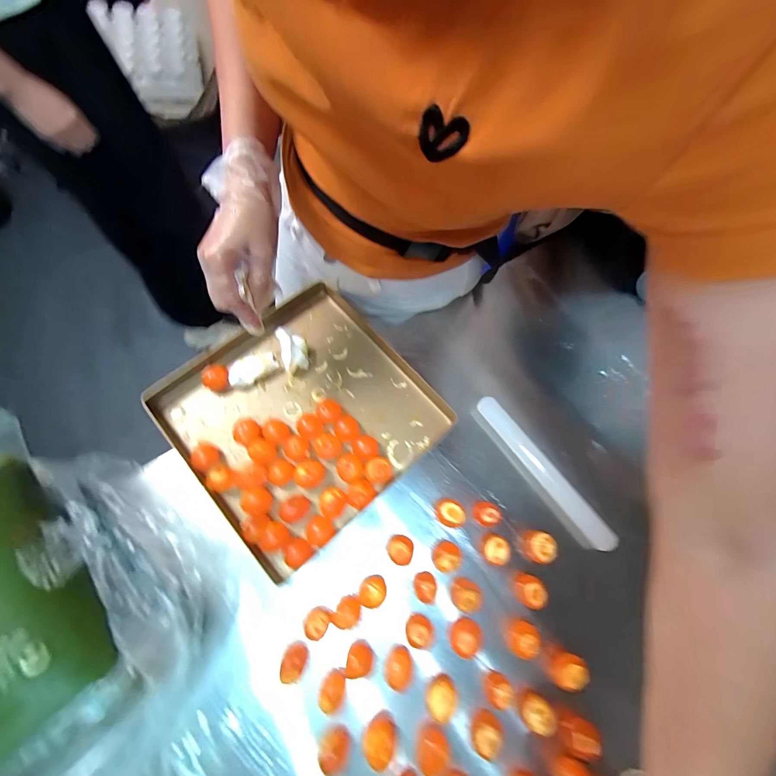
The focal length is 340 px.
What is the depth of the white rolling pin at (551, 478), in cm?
42.1
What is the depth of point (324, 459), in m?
0.416
